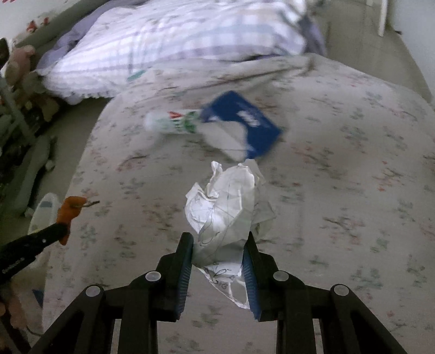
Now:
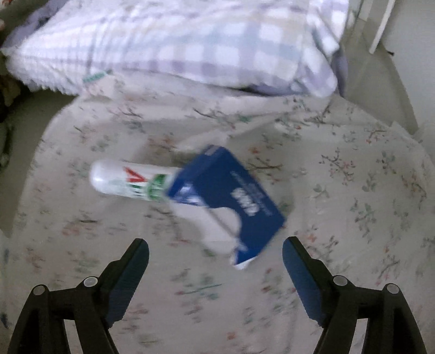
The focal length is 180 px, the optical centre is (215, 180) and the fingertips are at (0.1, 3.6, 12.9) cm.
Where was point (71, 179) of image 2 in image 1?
[124, 137]
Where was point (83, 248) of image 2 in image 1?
[134, 176]
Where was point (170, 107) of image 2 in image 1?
[196, 78]
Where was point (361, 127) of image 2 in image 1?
[344, 76]
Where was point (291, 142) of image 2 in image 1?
[286, 92]
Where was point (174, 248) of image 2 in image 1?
[202, 161]
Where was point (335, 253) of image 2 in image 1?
[331, 160]
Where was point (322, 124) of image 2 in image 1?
[308, 77]
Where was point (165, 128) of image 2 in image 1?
[195, 95]
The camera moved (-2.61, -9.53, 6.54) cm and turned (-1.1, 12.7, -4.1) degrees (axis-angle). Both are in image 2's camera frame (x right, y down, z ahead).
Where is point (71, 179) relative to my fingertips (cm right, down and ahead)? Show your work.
Match in image 1: (124, 137)
Lens distortion: too large to triangulate
Depth by eye ≈ 17.5 cm
Right of the camera ≈ -18.1 cm
Down from the camera ≈ -0.1 cm
Offset = (right, down, depth) - fingertips = (-18.1, -0.1, 17.5) - (0.1, 3.6, 12.9) = (-18.2, -3.7, 4.6) cm
Between the fingers? no
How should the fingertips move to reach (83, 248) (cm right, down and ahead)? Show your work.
Match in image 1: (134, 176)
Lens distortion: too large to triangulate
Depth by eye ≈ 14.8 cm
Right of the camera ≈ -14.4 cm
Down from the camera ≈ 7.5 cm
Offset = (right, down, depth) - fingertips = (-14.4, 7.5, 14.8) - (0.1, 3.6, 12.9) = (-14.5, 3.9, 1.9) cm
Between the fingers? no
